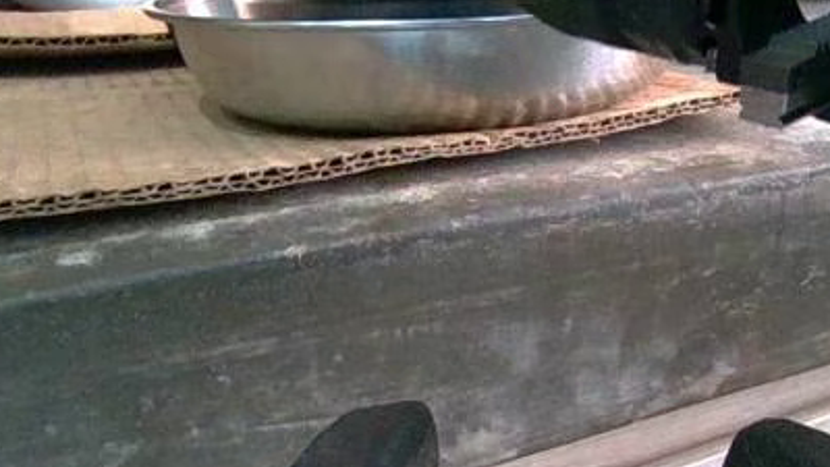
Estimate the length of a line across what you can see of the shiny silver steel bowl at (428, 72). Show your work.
True size ≈ 13.3 cm
Endpoints: (184, 52), (635, 89)
Size in the image = √((635 - 184)² + (89 - 52)²) = 453 px
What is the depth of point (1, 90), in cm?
30.0
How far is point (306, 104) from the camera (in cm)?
23.2
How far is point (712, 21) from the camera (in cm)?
14.7
